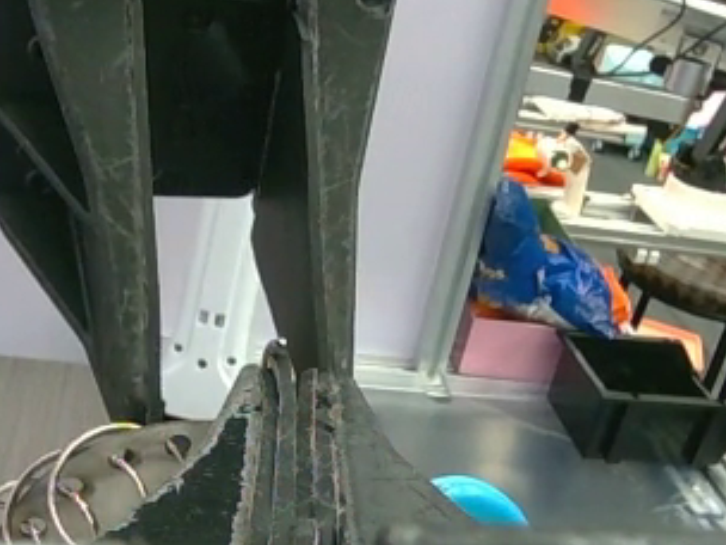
| lens-to-spot at pixel (622, 209) distance | 1.521 metres |
| Euclidean the spot at pixel (400, 1)–the spot at pixel (493, 17) | 0.086 metres |
| the spot at pixel (170, 1)-to-spot at pixel (493, 17) depth gap | 0.649 metres |
| the spot at pixel (409, 450) z distance from camera | 0.861 metres |
